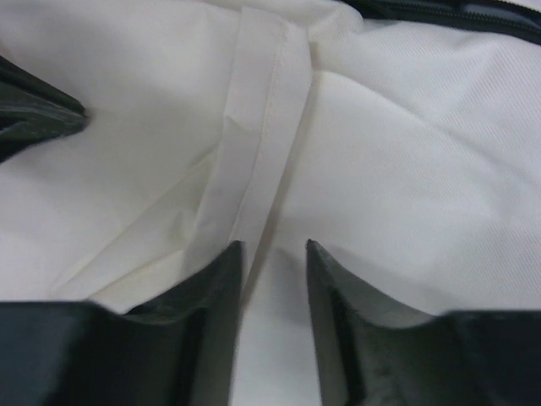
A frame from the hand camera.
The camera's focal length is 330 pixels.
<question>70 mm — is the spot at pixel x=527, y=276 closer than that to the camera? Reply YES or NO.</question>
<answer>NO</answer>
<question>How far does the camera sit from the spot at pixel x=312, y=187, in mm?</question>
<answer>166 mm</answer>
<question>the depth at the spot at pixel x=320, y=319, in mm?</question>
<answer>104 mm</answer>
